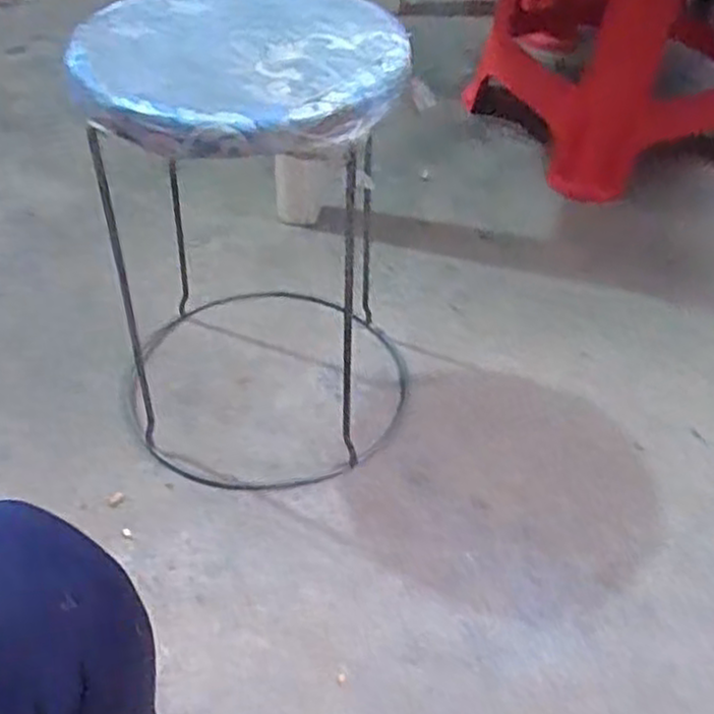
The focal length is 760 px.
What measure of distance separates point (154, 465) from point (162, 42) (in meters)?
0.45

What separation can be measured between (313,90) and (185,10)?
0.612ft

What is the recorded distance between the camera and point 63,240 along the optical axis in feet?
3.82

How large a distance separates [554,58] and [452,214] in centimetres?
51.4

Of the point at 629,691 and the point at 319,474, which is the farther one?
the point at 319,474

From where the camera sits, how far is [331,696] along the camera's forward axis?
691mm

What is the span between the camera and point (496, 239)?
1245mm

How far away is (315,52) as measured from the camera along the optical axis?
0.69 m

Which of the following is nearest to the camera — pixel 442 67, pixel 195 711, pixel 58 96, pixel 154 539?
pixel 195 711

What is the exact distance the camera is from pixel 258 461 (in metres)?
0.88

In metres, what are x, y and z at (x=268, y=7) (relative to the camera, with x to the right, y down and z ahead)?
(-0.089, -0.330, 0.742)

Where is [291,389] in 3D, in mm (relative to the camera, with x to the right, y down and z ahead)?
(-89, 45, 978)

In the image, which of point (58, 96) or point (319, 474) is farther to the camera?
point (58, 96)

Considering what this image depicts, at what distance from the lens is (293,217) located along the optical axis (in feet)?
4.06

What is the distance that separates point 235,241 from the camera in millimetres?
1213

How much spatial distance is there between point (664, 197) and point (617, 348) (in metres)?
0.34

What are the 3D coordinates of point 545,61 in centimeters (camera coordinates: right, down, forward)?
(35.7, -57.0, 156.9)

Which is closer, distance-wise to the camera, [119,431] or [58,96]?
[119,431]

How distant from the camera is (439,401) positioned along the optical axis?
0.99 metres

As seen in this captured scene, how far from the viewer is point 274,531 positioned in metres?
0.81

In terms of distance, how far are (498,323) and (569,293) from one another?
13.5cm

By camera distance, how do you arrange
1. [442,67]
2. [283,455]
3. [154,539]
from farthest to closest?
1. [442,67]
2. [283,455]
3. [154,539]

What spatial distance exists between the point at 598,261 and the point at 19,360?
863 mm
